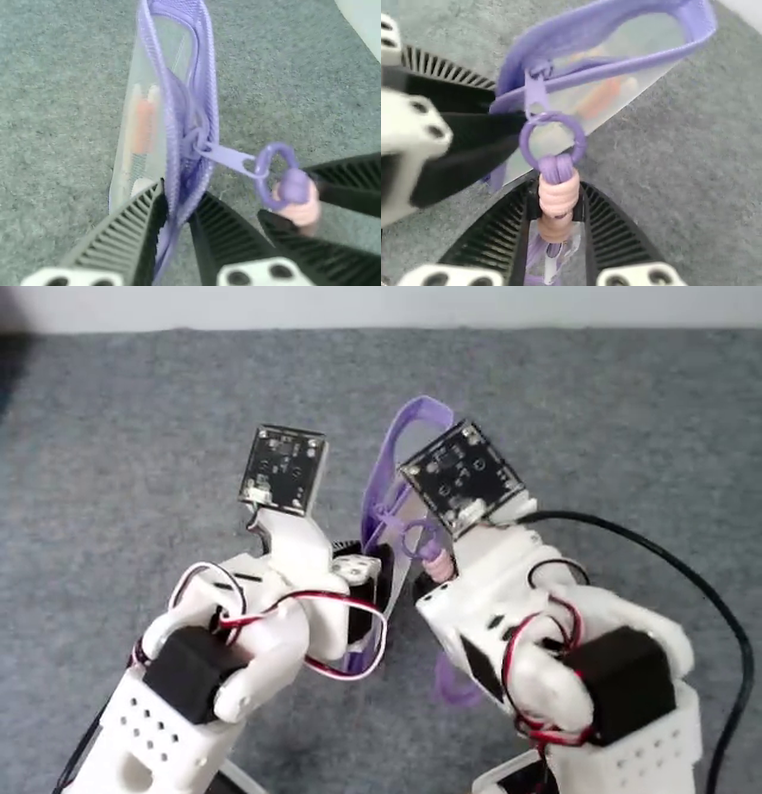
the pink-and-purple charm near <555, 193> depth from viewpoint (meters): 0.106
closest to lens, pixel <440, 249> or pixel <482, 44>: pixel <440, 249>
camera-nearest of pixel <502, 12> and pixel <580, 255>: pixel <580, 255>
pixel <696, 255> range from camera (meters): 0.317
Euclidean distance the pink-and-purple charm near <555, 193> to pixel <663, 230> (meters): 0.253
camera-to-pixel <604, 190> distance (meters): 0.319
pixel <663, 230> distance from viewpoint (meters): 0.317
